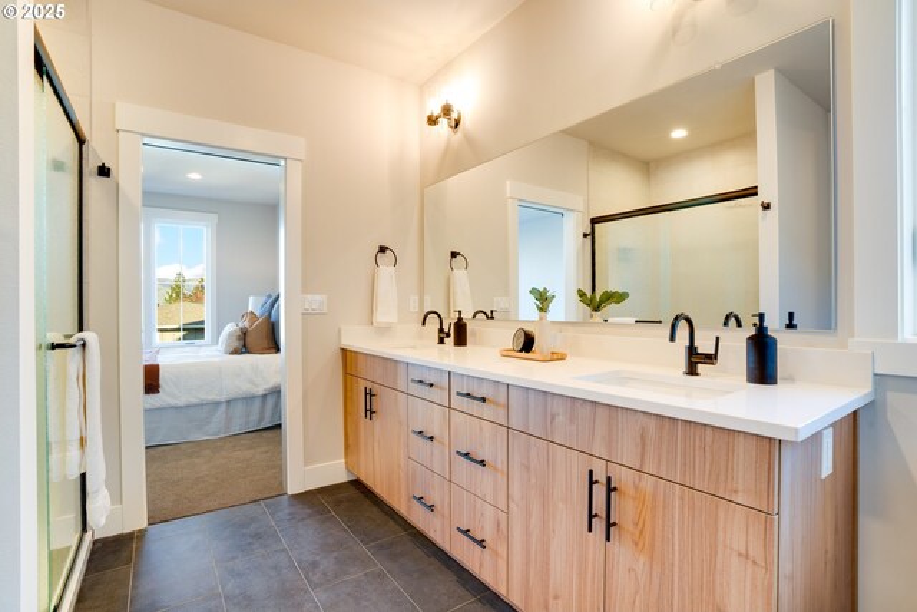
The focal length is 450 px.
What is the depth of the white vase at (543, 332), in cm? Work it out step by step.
Edge pixels: (543, 312), (543, 357)
Physical size ~ 19.5 cm
Size in pixels = 357 - 312 = 45 px
Distance = focal length * physical size / size in pixels = 450 * 19.5 / 45 = 195.0 cm
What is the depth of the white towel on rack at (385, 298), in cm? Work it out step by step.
Edge pixels: (386, 265), (385, 325)
Physical size ~ 38.2 cm
Size in pixels = sqrt((386 - 385)**2 + (325 - 265)**2) = 60 px
Distance = focal length * physical size / size in pixels = 450 * 38.2 / 60 = 286.5 cm
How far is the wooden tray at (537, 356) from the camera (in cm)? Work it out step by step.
Edge pixels: (499, 353), (567, 357)
Physical size ~ 29.4 cm
Size in pixels = sqrt((567 - 499)**2 + (357 - 353)**2) = 68 px
Distance = focal length * physical size / size in pixels = 450 * 29.4 / 68 = 194.6 cm
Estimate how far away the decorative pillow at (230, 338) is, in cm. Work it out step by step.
Edge pixels: (230, 323), (230, 355)
Physical size ~ 30.5 cm
Size in pixels = 355 - 323 = 32 px
Distance = focal length * physical size / size in pixels = 450 * 30.5 / 32 = 428.9 cm
